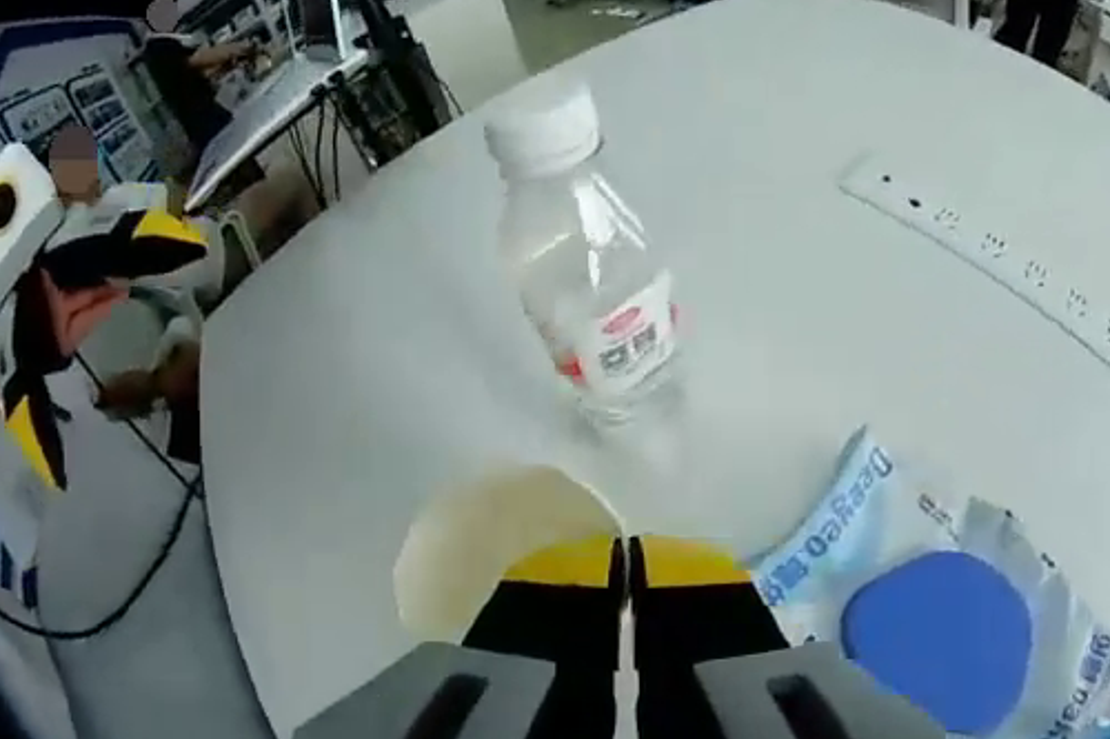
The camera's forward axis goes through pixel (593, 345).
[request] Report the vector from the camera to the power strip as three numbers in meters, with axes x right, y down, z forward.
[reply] (0.199, -0.111, 0.322)
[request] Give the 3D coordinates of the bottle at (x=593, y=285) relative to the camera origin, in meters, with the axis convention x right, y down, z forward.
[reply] (-0.008, -0.012, 0.150)
